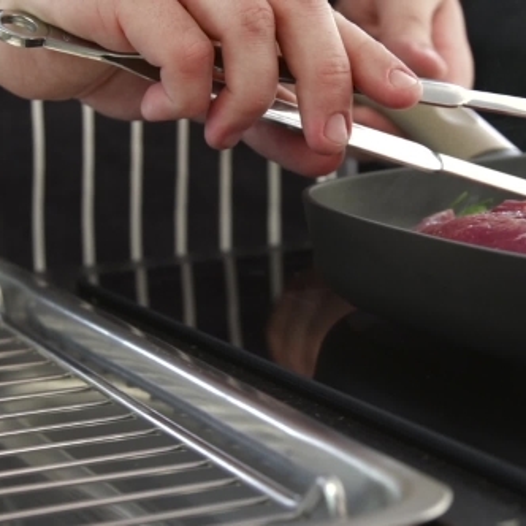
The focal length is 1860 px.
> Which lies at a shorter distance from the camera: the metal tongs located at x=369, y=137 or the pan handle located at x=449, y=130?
metal tongs
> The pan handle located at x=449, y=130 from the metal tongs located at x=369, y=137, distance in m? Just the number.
0.155
